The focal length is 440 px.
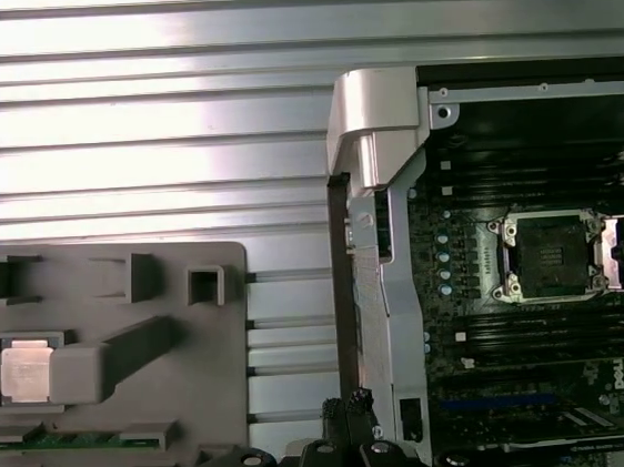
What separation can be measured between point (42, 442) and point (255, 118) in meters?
0.314

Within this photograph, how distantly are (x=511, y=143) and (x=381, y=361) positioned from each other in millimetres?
226

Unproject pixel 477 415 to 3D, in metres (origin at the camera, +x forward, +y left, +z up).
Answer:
(0.325, -0.126, -0.138)

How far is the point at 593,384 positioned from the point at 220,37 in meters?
0.430

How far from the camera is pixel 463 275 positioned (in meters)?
0.356

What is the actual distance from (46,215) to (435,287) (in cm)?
33.4

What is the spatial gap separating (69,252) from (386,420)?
0.295m

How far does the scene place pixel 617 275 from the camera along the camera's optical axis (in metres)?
0.344

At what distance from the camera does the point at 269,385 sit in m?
0.369

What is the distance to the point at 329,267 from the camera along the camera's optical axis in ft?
1.231

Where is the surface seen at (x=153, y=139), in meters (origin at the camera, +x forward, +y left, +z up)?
(0.381, 0.136, 0.081)

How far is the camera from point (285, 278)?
37.5cm

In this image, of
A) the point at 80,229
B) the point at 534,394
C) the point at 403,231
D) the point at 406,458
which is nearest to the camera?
the point at 406,458

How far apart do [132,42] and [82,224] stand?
163mm

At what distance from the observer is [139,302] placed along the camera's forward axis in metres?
0.366

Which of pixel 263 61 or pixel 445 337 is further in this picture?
pixel 263 61

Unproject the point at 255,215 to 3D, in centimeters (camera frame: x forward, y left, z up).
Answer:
(37.8, 4.8, 1.5)

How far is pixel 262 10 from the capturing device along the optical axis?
38.6 centimetres

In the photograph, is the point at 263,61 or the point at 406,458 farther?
the point at 263,61

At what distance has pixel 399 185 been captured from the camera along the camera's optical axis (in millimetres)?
224

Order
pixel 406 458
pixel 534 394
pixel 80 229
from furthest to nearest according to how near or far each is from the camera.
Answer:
pixel 80 229
pixel 534 394
pixel 406 458

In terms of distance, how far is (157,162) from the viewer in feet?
1.245

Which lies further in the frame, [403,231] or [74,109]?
[74,109]
